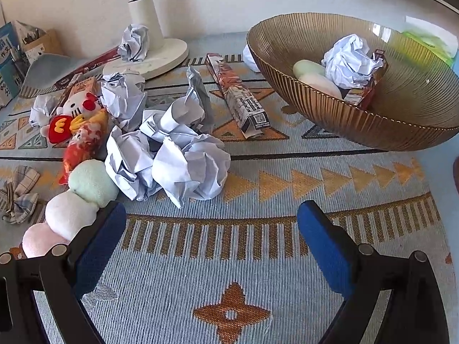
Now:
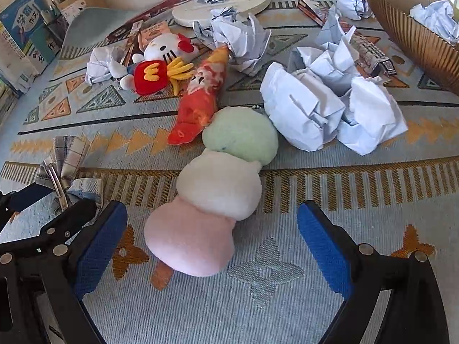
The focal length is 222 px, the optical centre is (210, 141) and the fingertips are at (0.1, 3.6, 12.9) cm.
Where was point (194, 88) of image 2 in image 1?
[71, 143]
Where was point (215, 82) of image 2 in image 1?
[90, 139]
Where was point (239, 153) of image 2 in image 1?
[82, 195]
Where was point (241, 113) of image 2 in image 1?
[91, 165]
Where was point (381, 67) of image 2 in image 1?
[250, 121]
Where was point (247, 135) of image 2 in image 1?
[88, 183]
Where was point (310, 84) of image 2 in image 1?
[129, 144]
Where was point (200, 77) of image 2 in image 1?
[78, 135]
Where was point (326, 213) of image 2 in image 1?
[143, 253]
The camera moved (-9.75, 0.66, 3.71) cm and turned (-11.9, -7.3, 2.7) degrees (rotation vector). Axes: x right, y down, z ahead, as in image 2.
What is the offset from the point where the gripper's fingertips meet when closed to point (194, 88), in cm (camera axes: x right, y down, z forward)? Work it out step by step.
Same point in image 1: (71, 143)
Lens distortion: too large to triangulate
Depth by eye ≈ 15.6 cm
Right of the camera = (x - centre x) × depth / focal length = (194 - 210) × 15.6 / 222 = -1.1 cm
Down from the camera = (y - centre y) × depth / focal length = (88 - 141) × 15.6 / 222 = -3.7 cm
From the fingertips = (right, down, depth) - fingertips = (-1.1, -3.7, 15.6) - (0.1, 3.6, 12.9) = (-1.2, -7.3, 2.7) cm
Between the fingers? no
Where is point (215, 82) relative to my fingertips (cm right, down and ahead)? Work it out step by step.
Same point in image 1: (90, 139)
Lens distortion: too large to triangulate
Depth by eye ≈ 16.5 cm
Right of the camera = (x - centre x) × depth / focal length = (215 - 210) × 16.5 / 222 = 0.4 cm
Down from the camera = (y - centre y) × depth / focal length = (82 - 141) × 16.5 / 222 = -4.4 cm
From the fingertips = (right, down, depth) - fingertips = (0.4, -4.4, 16.5) - (0.1, 3.6, 12.9) = (0.3, -8.0, 3.6) cm
Between the fingers? no
